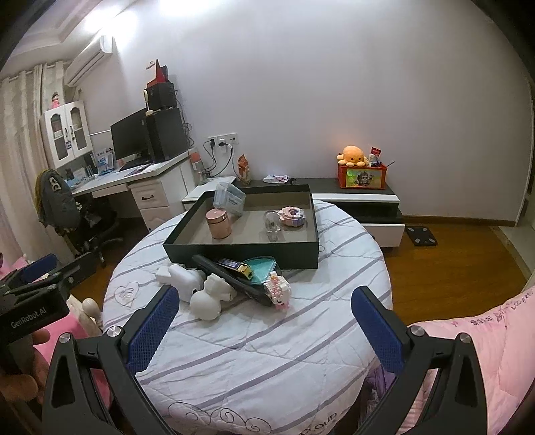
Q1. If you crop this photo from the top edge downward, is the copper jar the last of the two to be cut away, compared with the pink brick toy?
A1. no

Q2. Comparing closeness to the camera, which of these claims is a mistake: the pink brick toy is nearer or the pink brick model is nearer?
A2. the pink brick model is nearer

